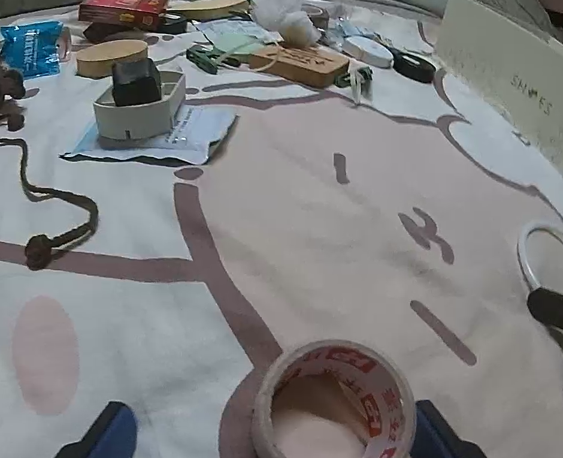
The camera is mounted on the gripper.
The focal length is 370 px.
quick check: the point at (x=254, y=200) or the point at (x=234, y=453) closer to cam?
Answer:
The point at (x=234, y=453).
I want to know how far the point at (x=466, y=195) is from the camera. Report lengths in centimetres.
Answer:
21.7 centimeters.
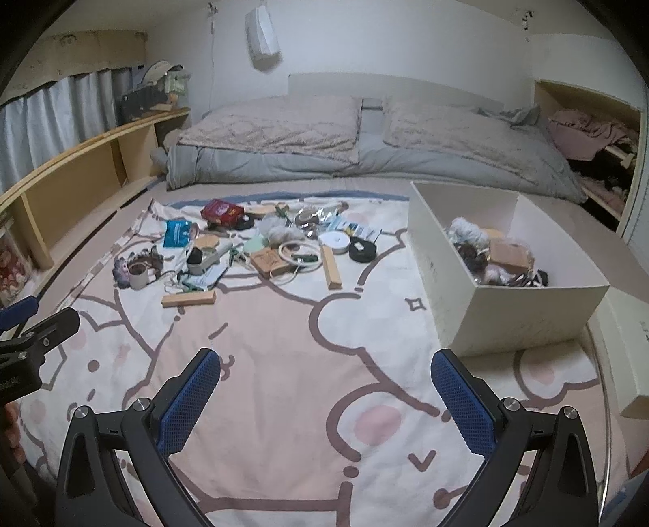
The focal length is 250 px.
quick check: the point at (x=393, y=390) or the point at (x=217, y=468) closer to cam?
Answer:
The point at (x=217, y=468).
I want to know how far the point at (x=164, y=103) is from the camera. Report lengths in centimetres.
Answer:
77.7 centimeters.
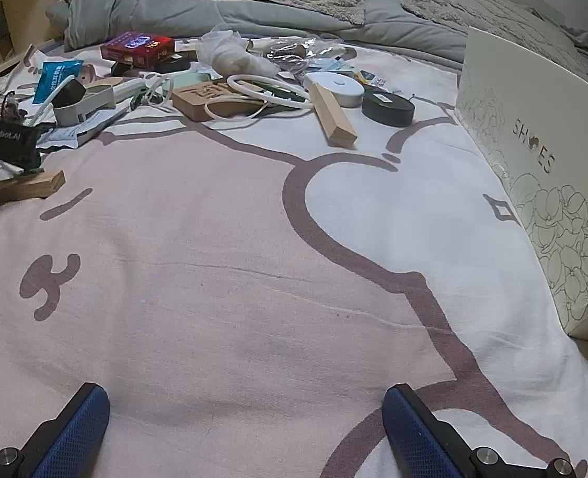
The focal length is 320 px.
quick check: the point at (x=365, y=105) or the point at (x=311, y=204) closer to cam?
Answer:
The point at (x=311, y=204).
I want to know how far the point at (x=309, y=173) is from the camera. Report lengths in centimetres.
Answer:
18.5 centimeters.
